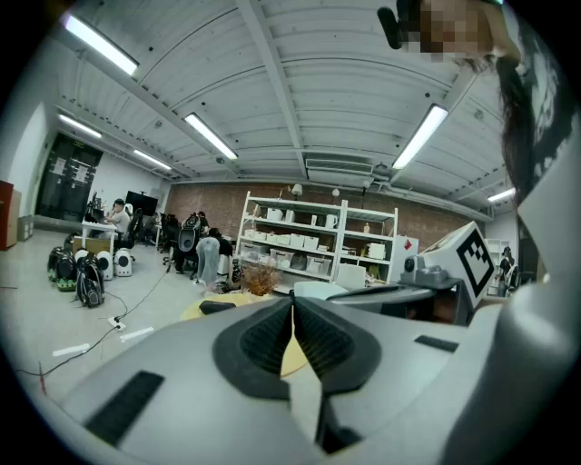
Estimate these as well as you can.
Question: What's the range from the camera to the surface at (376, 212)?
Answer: around 217 cm

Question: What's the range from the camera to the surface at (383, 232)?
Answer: around 263 cm

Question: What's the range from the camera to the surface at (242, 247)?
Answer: around 258 cm

